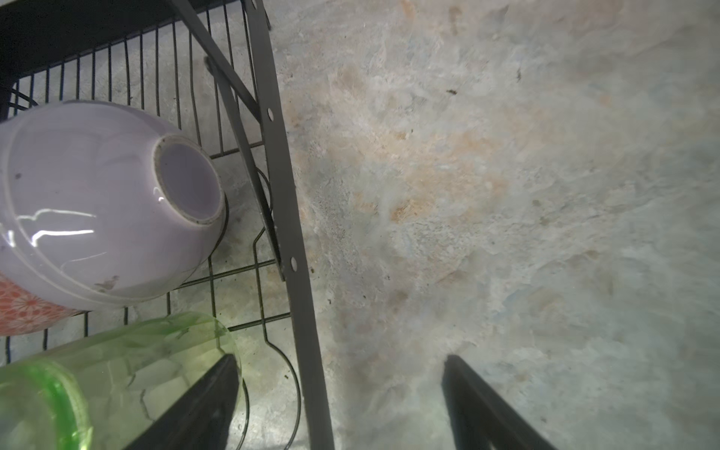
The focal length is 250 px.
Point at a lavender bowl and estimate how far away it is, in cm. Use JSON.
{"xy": [113, 203], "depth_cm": 11.5}
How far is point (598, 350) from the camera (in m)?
0.16
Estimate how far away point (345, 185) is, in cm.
20.7
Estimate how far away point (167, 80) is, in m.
0.25
